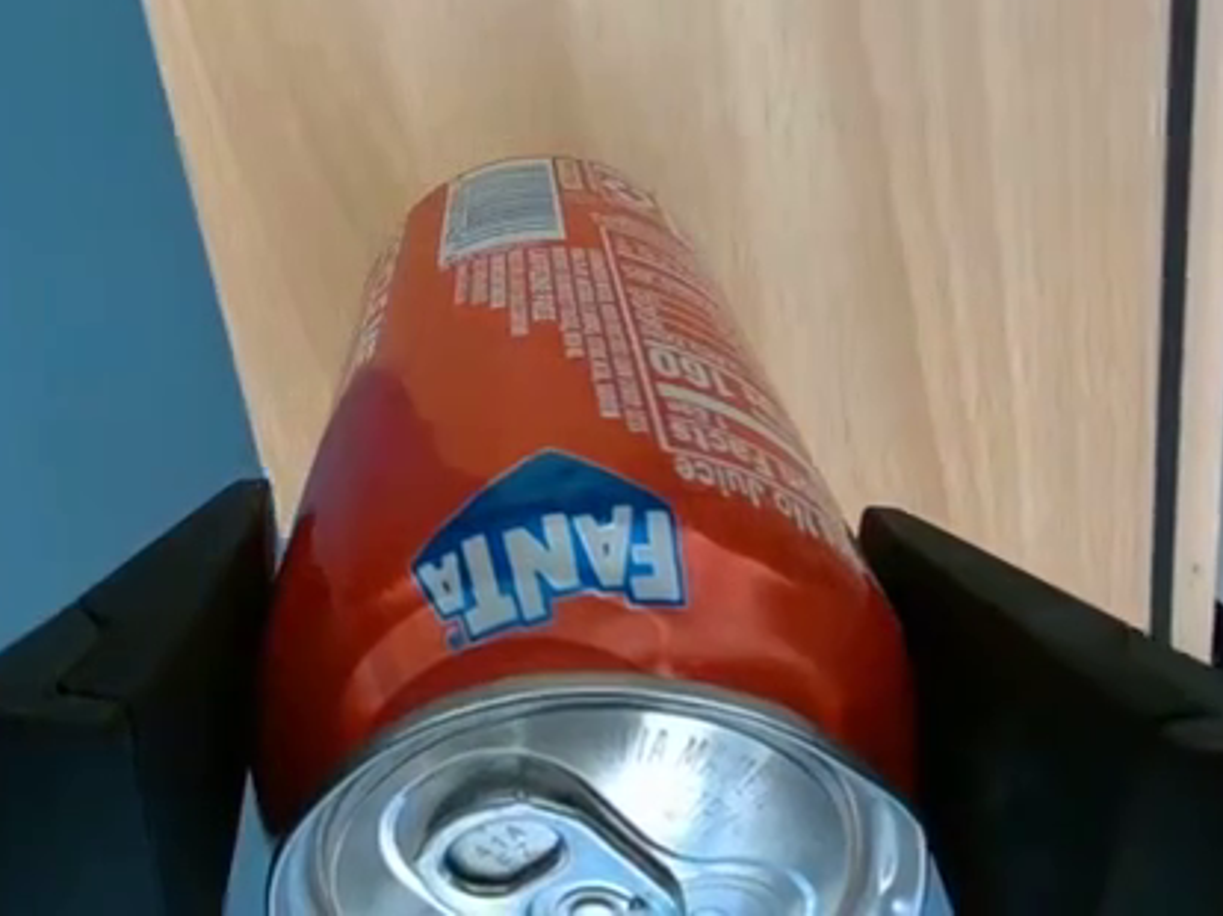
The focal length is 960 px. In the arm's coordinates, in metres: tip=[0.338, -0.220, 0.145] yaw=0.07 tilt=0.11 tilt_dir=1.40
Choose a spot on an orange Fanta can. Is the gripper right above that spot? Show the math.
Orange Fanta can: at (571, 503)
Spot straight below the gripper: (587, 550)
Offset right in the image ≈ -0.006 m
Offset up in the image ≈ 0.018 m
Image right, in the arm's axes = (cos(yaw), sin(yaw)) = (cos(0.07), sin(0.07)) = (0.998, 0.070)
Image up, in the arm's axes = (-sin(yaw), cos(yaw)) = (-0.070, 0.998)
Move = offset right × image right + offset up × image up = -0.006 × (0.998, 0.070) + 0.018 × (-0.070, 0.998) = (-0.007, 0.018) m
Goal = tip + move = (0.338, -0.220) + (-0.007, 0.018) = (0.331, -0.202) m
Distance to move = √((-0.007)² + 0.018²) = 0.019 m
Lined up (within 0.02 m)? 0.019 < 0.02, so yes
